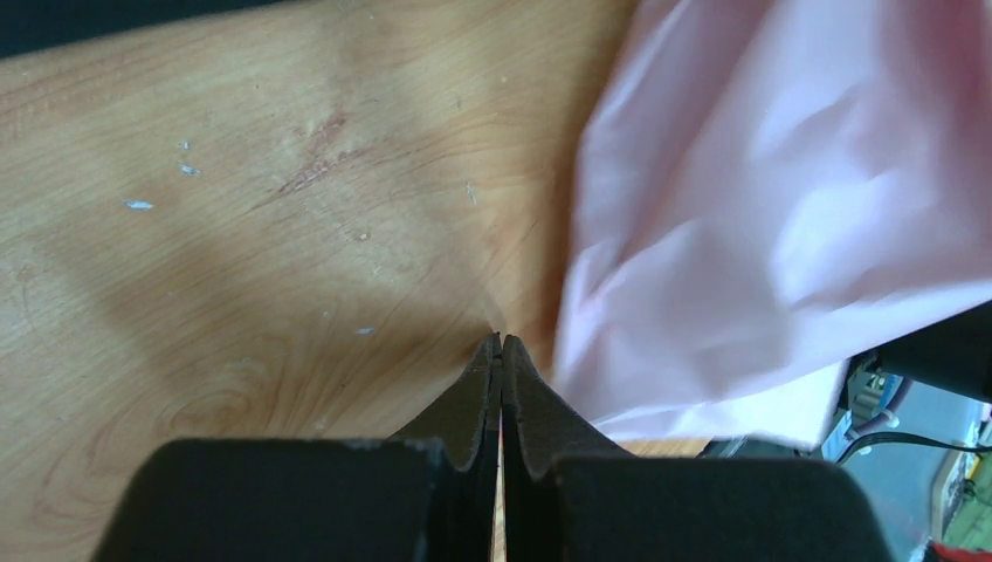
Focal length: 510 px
Q: is the gripper right of the lilac-pink paper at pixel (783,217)
A. Yes B. No
A: B
Q: How far should I advance the hand so its fingertips are level with the lilac-pink paper?
A. 2.0 centimeters B. 0.2 centimeters C. 0.4 centimeters D. 0.9 centimeters
A: A
